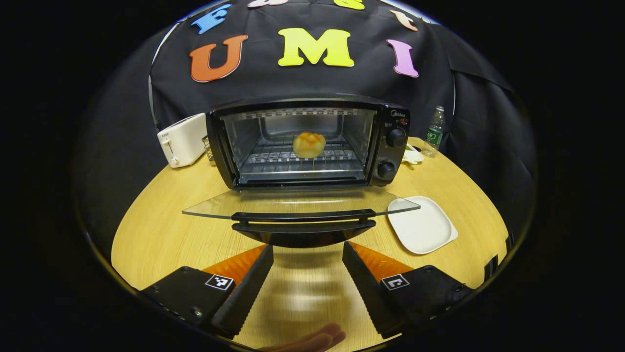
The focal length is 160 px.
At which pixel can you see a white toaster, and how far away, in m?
[183, 139], 0.340 m

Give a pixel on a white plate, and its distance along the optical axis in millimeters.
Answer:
[422, 225], 214 millimeters

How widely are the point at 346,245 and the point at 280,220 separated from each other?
6.9 centimetres

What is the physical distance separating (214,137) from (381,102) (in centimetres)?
26.7

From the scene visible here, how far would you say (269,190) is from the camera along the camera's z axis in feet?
0.945

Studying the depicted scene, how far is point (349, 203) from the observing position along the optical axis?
10.79 inches

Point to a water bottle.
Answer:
[434,131]

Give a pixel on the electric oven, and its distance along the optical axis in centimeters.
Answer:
[395, 153], 23.5 centimeters

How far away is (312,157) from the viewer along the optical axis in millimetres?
309

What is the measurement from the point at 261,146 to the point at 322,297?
1.255ft

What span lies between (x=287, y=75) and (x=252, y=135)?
1.286 feet

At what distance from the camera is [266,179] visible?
0.930 feet

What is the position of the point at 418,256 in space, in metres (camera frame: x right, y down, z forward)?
(0.169, 0.138, 0.170)

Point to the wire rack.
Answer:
[293,159]

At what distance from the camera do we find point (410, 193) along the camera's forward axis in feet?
0.953

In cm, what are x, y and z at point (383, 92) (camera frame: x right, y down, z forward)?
(33.6, -45.6, 55.5)

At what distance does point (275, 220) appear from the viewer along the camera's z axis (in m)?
0.123

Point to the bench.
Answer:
(156, 234)

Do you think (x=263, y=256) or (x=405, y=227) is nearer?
(x=263, y=256)

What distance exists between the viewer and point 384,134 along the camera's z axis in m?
0.216

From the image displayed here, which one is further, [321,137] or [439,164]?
[439,164]

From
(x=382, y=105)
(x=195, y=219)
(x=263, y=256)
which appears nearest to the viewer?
(x=263, y=256)

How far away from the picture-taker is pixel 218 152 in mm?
224
